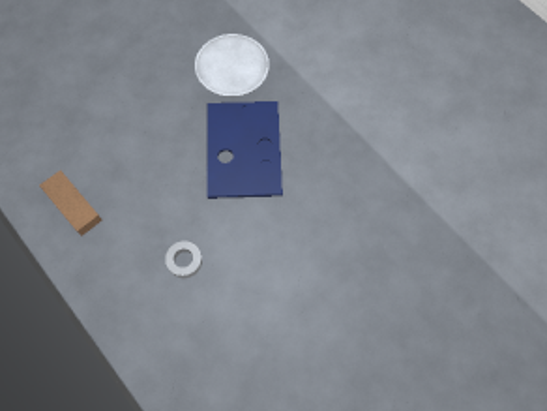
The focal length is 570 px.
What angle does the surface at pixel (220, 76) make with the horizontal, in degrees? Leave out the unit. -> 1
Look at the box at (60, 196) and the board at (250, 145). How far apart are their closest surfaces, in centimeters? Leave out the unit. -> 18.1
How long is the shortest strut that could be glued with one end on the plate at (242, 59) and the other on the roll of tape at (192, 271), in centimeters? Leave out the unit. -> 28.7
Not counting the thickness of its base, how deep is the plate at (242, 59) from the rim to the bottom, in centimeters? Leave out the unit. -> 1.2
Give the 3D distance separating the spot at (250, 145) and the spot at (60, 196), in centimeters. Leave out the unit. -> 33.3
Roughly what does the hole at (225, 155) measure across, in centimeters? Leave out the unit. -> 2.8
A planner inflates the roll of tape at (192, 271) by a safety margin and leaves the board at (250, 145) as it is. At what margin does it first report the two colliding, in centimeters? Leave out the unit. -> 8.8
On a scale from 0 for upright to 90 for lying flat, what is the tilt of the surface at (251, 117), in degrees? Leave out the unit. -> 90
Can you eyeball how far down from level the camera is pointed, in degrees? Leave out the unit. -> 68
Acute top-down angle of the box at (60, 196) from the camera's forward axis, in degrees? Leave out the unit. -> 43
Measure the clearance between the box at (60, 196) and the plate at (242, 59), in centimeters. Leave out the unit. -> 29.4
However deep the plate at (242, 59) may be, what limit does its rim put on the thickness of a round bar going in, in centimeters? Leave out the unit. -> 13.1
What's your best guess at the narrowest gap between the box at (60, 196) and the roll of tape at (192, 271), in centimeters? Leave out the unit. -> 13.2
